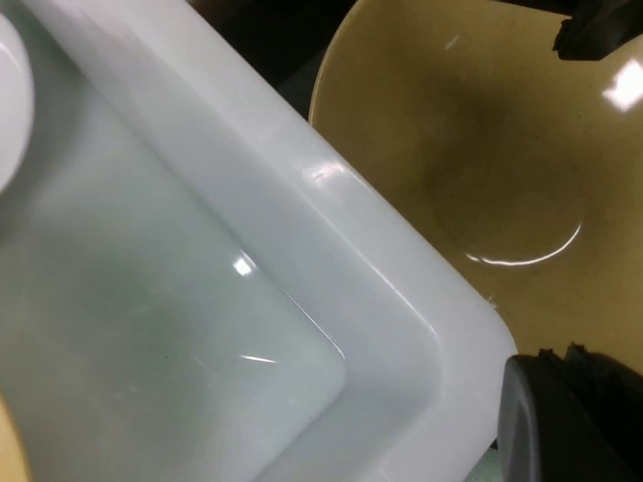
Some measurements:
Distance from camera: which is greater, point 200,290 or point 410,448?
=> point 200,290
Distance from camera: which is greater, point 454,437 or point 71,335?
=> point 71,335
Distance from camera: which is greater, point 303,252 or point 335,404?
=> point 335,404
Is point 82,221 less than 23 centimetres from the camera? Reply YES or NO.
=> NO
